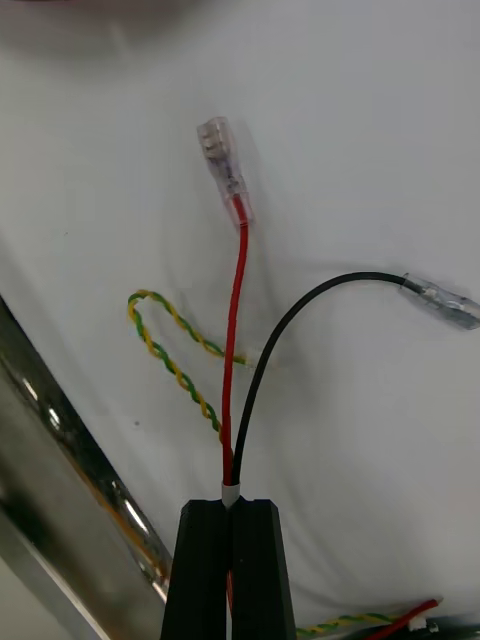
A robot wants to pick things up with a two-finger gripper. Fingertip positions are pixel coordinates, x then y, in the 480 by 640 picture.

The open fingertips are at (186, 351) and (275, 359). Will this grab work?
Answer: Yes

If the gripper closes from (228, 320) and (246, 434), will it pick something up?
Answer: No

